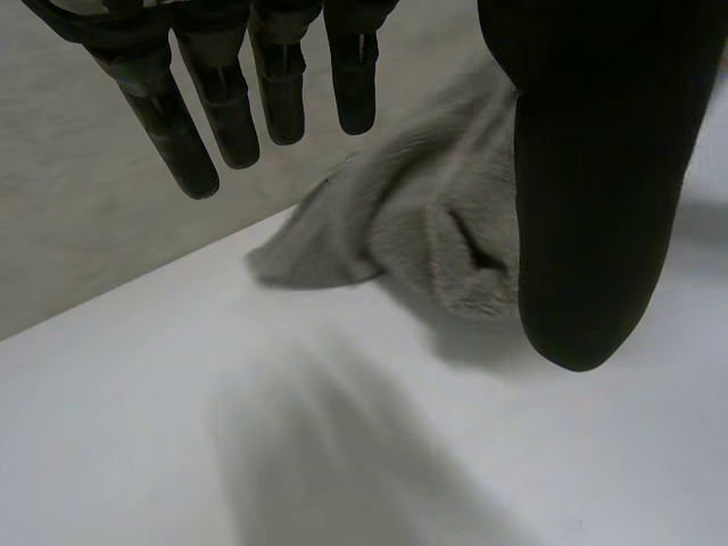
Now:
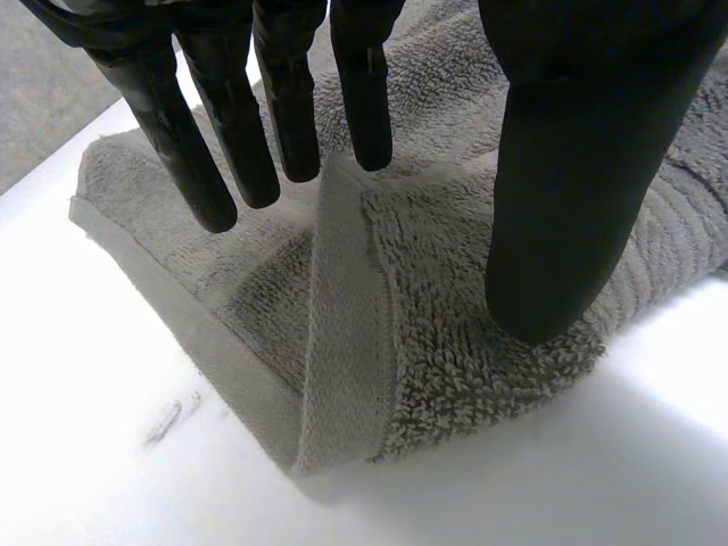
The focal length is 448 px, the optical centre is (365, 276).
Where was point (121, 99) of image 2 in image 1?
[147, 274]
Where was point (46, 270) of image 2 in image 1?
out of view
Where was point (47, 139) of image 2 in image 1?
[66, 297]
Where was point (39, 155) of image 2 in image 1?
[52, 310]
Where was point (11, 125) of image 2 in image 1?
[39, 281]
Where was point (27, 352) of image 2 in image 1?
out of view
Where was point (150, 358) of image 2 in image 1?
out of view
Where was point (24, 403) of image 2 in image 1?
out of view
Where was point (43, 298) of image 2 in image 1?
out of view
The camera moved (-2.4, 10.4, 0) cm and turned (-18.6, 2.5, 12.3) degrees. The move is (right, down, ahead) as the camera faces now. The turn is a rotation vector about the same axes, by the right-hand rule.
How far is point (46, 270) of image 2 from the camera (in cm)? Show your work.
Same point in image 1: out of view, so can't triangulate
Estimated depth ≈ 33.3 cm
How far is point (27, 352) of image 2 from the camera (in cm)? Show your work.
Same point in image 1: out of view, so can't triangulate
Estimated depth ≈ 25.9 cm
